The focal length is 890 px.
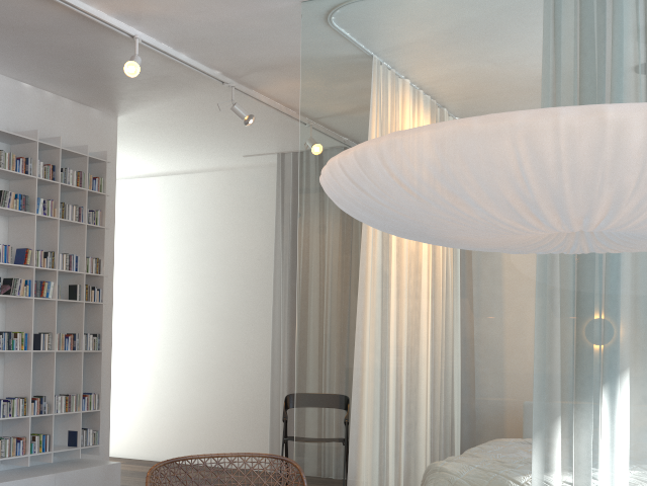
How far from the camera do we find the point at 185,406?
8.31m

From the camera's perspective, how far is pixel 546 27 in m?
3.87

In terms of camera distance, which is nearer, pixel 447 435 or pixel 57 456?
pixel 447 435

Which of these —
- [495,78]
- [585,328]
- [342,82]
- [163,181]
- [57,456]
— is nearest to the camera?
[585,328]

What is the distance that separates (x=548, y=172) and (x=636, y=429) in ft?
6.32

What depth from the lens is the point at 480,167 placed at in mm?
2036

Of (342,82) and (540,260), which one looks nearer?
(540,260)

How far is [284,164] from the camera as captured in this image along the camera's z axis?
773 centimetres

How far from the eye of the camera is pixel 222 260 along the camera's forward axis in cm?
830

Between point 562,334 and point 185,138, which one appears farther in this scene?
point 185,138

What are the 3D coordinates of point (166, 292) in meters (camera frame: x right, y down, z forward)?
(-1.51, 0.47, 8.53)

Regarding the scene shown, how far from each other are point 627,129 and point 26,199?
14.1 ft

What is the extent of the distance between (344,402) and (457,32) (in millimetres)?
1715

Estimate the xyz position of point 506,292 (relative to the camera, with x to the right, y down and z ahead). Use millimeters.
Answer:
(771, 209, 3813)

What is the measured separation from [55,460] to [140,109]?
8.23ft

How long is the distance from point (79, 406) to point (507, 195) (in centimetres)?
433

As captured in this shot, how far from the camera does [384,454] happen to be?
3962 mm

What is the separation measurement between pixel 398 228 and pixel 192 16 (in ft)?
8.13

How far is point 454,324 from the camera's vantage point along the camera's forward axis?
12.8ft

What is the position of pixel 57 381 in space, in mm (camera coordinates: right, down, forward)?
(-1781, 920, 5842)

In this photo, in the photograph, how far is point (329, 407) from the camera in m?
4.10

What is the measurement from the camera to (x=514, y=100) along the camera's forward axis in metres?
3.90

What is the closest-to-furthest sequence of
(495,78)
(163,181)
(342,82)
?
(495,78)
(342,82)
(163,181)
